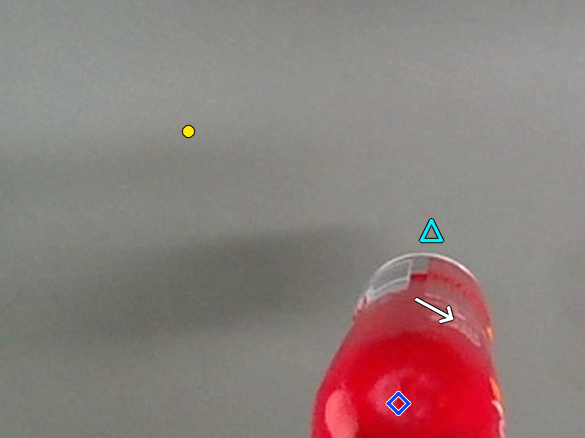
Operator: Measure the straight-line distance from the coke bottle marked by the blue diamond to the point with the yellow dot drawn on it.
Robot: approx. 0.353 m
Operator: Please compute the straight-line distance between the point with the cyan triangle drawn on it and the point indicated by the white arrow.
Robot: approx. 0.292 m
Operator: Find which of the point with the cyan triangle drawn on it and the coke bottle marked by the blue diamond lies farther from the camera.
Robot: the point with the cyan triangle drawn on it
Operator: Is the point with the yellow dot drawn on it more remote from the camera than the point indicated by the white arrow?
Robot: yes
